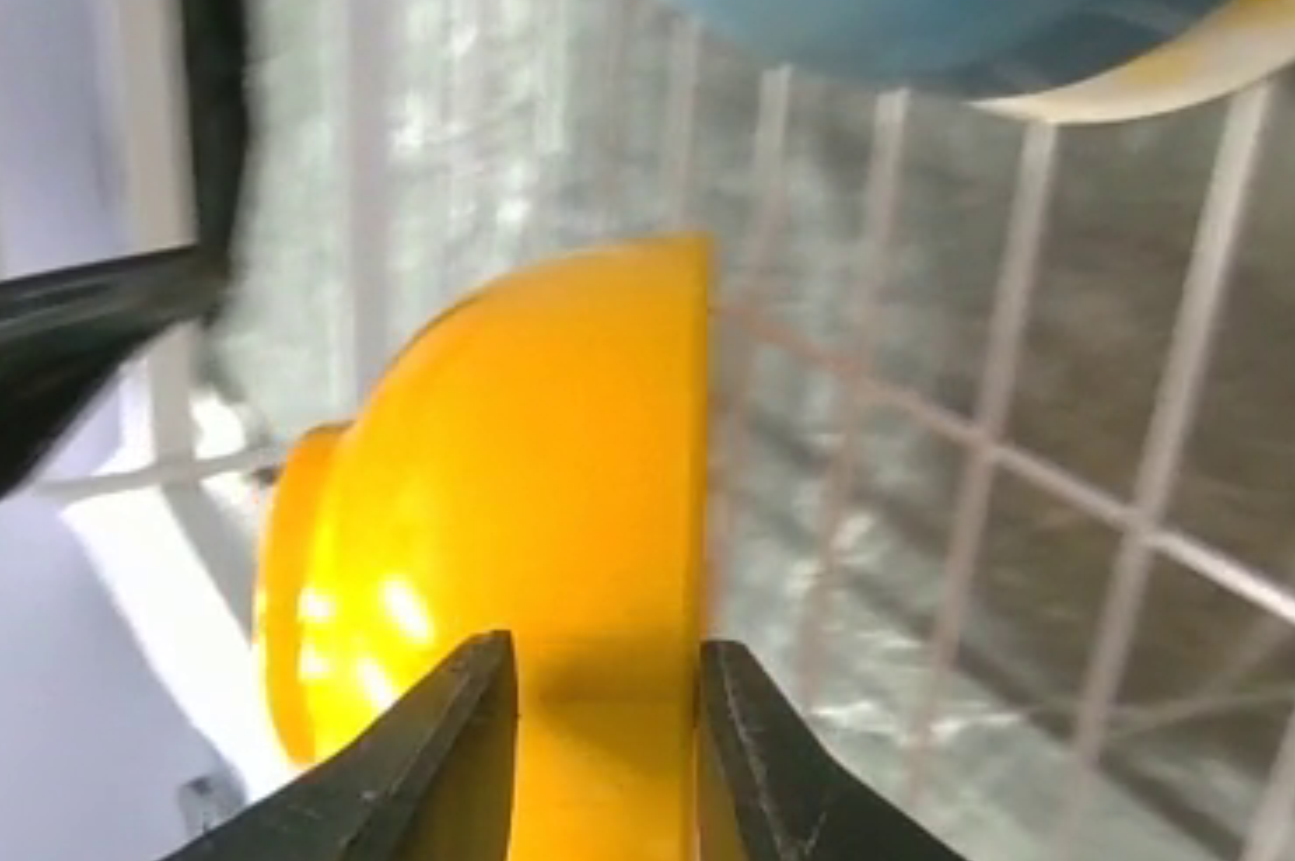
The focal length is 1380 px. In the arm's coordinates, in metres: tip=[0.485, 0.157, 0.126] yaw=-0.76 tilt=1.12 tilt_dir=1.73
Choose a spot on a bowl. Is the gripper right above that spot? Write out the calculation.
Bowl: at (519, 477)
Spot straight below the gripper: (650, 655)
Error right in the image ≈ -0.022 m
Error up in the image ≈ 0.015 m
Image right, in the arm's axes = (cos(yaw), sin(yaw)) = (cos(-0.76), sin(-0.76)) = (0.725, -0.689)
Image up, in the arm's axes = (-sin(yaw), cos(yaw)) = (0.689, 0.725)
Move = error right * image right + error up * image up = -0.022 * (0.725, -0.689) + 0.015 * (0.689, 0.725) = (-0.006, 0.026) m
Goal = tip + move = (0.485, 0.157) + (-0.006, 0.026) = (0.479, 0.183) m
Length of the move = sqrt((-0.006)^2 + 0.026^2) = 0.027 m
Lined up (within 0.02 m)? 0.027 >= 0.02, so no
